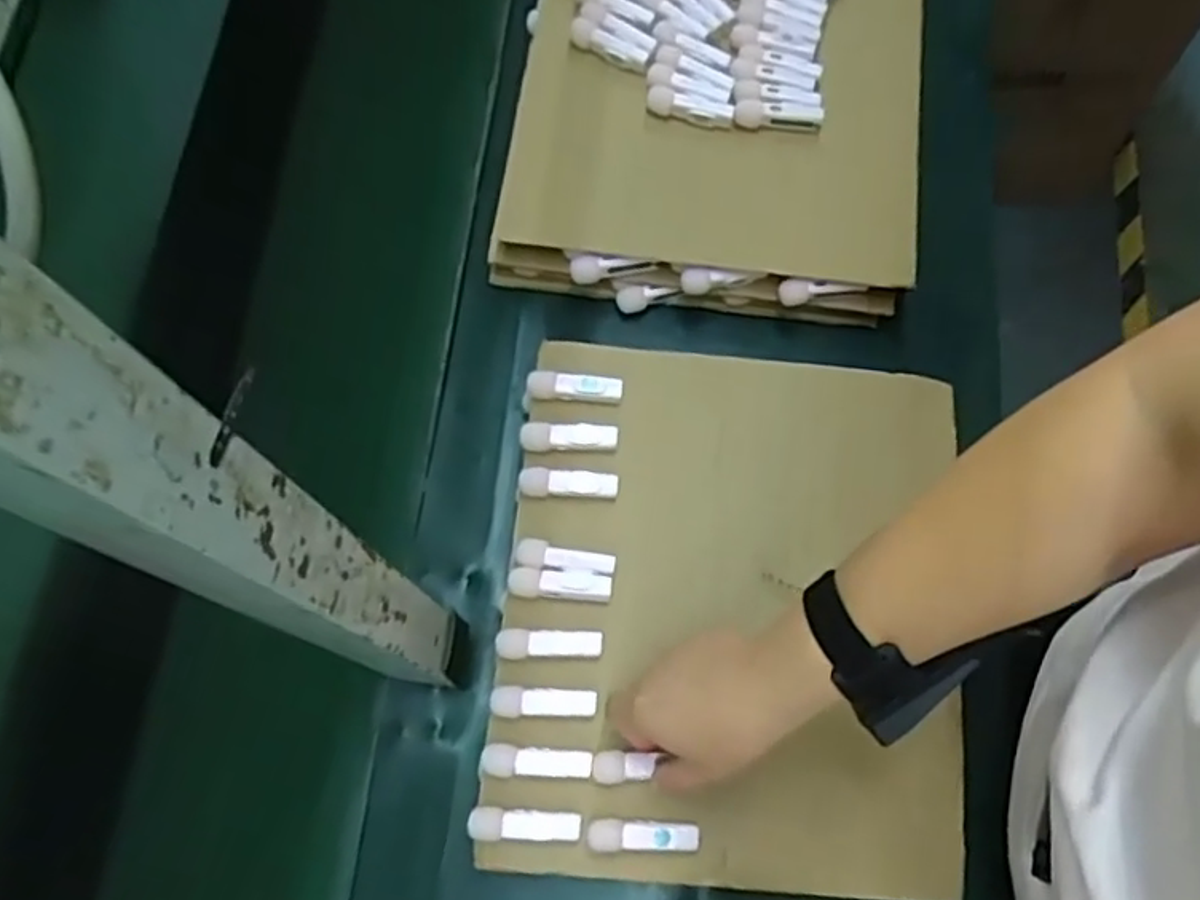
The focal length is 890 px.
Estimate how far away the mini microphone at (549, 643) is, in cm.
55.2
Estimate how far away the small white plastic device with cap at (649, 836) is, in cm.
52.4
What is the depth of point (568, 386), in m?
0.60
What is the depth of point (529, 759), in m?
0.53
